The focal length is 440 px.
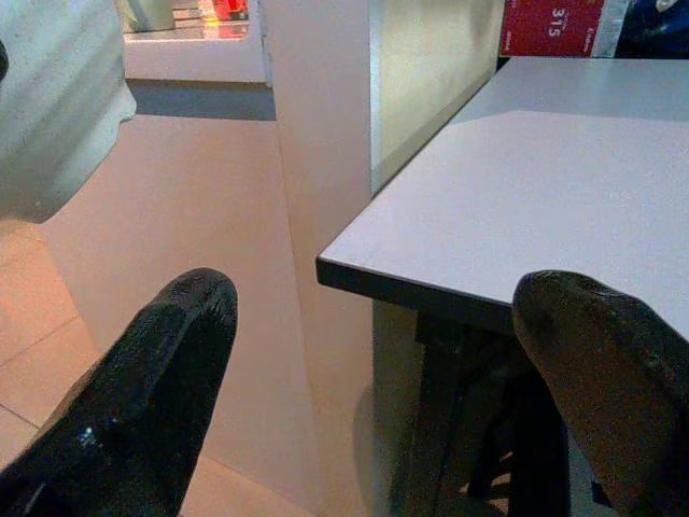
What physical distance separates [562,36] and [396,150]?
522 mm

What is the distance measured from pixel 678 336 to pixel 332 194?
13.54 inches

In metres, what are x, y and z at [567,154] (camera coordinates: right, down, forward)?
(0.181, -0.078, 0.345)

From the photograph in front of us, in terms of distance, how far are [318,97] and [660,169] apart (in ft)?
0.868

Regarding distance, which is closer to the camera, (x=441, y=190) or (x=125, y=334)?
(x=125, y=334)

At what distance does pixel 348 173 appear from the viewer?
0.381 meters

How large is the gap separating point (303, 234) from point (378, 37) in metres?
0.197

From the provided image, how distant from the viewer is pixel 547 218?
0.833 ft

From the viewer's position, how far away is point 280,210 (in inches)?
17.83

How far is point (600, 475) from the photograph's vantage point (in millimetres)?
76

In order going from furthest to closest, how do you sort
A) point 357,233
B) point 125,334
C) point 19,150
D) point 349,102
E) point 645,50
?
point 645,50 → point 349,102 → point 357,233 → point 19,150 → point 125,334

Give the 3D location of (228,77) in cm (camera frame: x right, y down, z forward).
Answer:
(-10.2, -15.8, 39.3)

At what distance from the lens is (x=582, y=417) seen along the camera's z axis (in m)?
0.079

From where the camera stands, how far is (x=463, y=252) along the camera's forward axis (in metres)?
0.226

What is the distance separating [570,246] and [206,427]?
0.208 m

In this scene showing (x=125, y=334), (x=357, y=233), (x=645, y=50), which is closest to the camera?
(x=125, y=334)

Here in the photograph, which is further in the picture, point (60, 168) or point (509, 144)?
point (509, 144)

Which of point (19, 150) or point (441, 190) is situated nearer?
point (19, 150)

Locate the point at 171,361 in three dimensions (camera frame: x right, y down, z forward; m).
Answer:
(-0.026, 0.017, 0.065)

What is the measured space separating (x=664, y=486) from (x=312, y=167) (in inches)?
14.21

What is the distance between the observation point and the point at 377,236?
24.7 cm

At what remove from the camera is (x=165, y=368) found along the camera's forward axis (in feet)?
0.208

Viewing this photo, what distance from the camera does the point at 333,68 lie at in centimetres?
34.2
